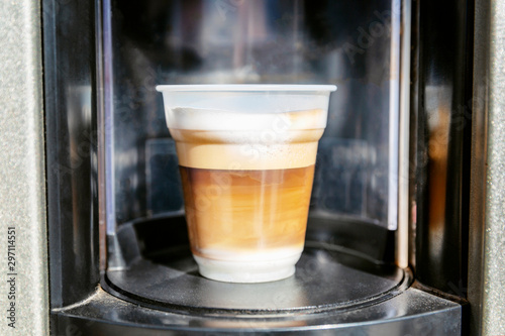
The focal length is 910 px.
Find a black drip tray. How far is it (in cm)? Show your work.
Location: (234, 300)
Endpoints: (107, 272), (404, 288)
Size in pixels = sqrt((404 - 107)**2 + (288 - 272)**2) = 297 px
Real size ~ 12.1 cm
Depth = focal length * real size / size in pixels = 910 * 12.1 / 297 = 37.1 cm
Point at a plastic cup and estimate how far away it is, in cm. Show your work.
Location: (245, 172)
Endpoints: (245, 85), (247, 281)
Size in pixels = sqrt((247 - 245)**2 + (281 - 85)**2) = 196 px
Real size ~ 7.9 cm
Depth = focal length * real size / size in pixels = 910 * 7.9 / 196 = 36.7 cm
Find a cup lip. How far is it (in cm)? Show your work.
Location: (246, 88)
Endpoints: (156, 88), (335, 88)
Size in pixels = 335 - 156 = 179 px
Real size ~ 6.9 cm
Depth = focal length * real size / size in pixels = 910 * 6.9 / 179 = 35.1 cm
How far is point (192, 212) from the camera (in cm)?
37.7
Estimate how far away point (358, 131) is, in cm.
43.7
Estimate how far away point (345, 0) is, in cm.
42.4
